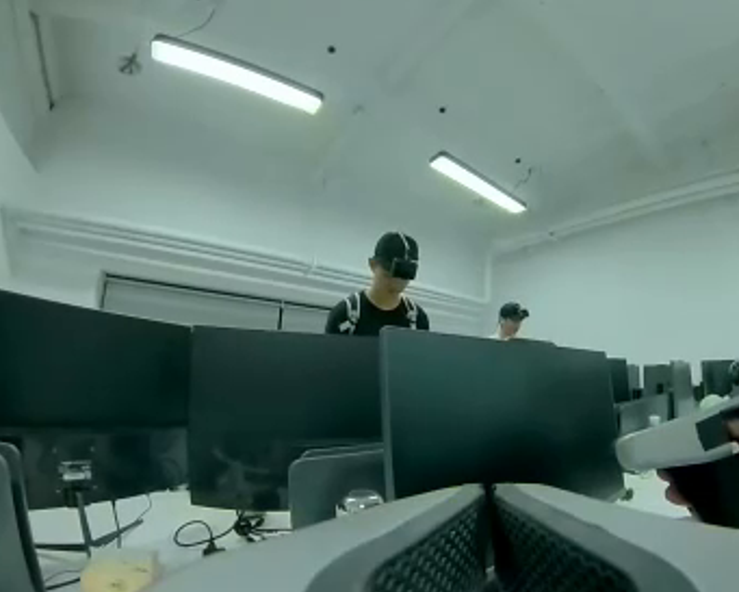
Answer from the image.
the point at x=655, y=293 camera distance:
97.5 in
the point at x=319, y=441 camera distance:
26.0 in
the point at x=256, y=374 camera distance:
26.7 in
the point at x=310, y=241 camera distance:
138.6 in
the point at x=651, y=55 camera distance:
63.9 in
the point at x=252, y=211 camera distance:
129.5 in
